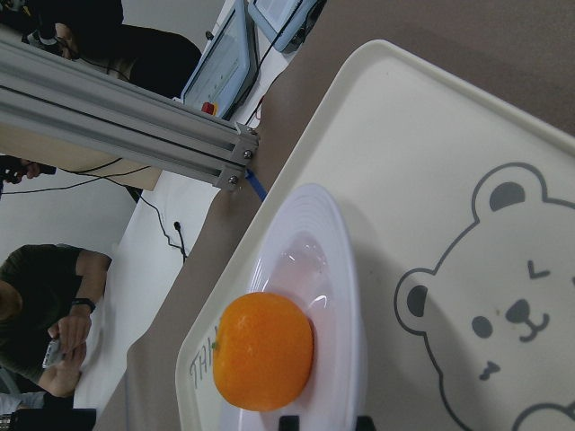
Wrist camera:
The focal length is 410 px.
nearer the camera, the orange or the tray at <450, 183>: orange
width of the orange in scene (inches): 2
